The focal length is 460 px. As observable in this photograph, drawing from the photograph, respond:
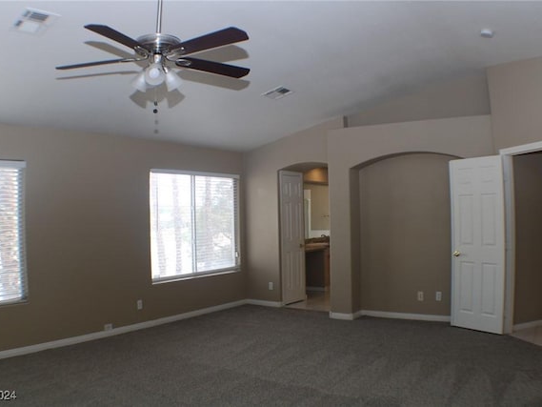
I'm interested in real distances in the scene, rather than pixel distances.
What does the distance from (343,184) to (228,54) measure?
9.43ft

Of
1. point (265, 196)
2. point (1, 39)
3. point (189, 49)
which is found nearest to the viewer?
point (189, 49)

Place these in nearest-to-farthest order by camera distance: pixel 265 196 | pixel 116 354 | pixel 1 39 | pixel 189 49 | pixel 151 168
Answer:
pixel 189 49 < pixel 1 39 < pixel 116 354 < pixel 151 168 < pixel 265 196

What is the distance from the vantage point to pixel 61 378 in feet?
14.0

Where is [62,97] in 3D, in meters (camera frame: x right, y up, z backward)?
(-2.12, 1.08, -4.64)

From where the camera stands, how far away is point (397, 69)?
17.8 ft

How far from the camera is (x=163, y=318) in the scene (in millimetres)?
6403

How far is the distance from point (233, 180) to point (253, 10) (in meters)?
4.27

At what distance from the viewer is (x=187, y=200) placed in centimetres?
691

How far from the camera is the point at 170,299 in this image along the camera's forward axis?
21.3ft

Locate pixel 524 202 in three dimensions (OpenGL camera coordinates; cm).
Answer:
(318, 1, -577)

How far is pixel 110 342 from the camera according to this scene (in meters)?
5.45

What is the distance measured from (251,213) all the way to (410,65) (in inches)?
139

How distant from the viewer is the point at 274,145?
7.46 meters

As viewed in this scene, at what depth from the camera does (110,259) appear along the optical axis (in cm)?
581

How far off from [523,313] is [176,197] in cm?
486

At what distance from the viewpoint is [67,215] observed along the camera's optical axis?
17.8ft

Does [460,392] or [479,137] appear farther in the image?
[479,137]

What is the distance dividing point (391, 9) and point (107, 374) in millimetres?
4233

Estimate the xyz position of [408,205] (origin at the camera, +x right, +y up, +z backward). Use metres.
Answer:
(1.95, -0.03, -6.53)

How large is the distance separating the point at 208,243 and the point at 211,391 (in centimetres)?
343

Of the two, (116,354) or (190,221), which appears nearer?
(116,354)
